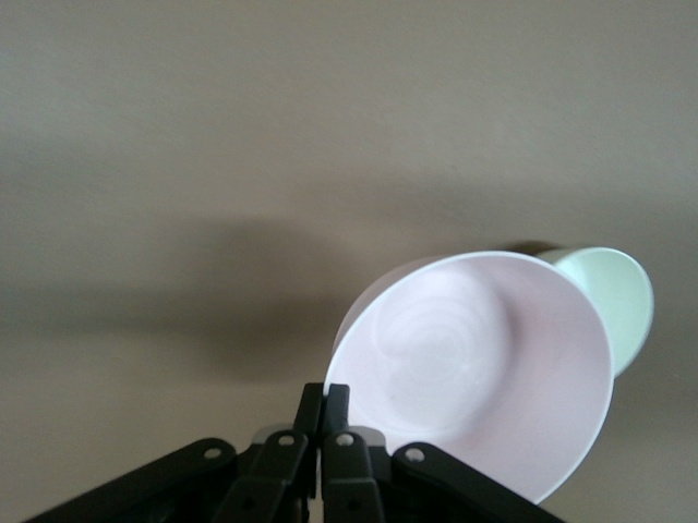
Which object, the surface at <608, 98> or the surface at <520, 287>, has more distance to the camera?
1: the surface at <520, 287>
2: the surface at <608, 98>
2: the surface at <608, 98>
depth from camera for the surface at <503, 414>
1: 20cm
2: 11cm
1: 20cm
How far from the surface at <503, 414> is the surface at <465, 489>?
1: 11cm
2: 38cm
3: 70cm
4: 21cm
1: 11cm
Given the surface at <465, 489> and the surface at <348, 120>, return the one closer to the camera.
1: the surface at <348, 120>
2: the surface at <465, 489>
2: the surface at <465, 489>
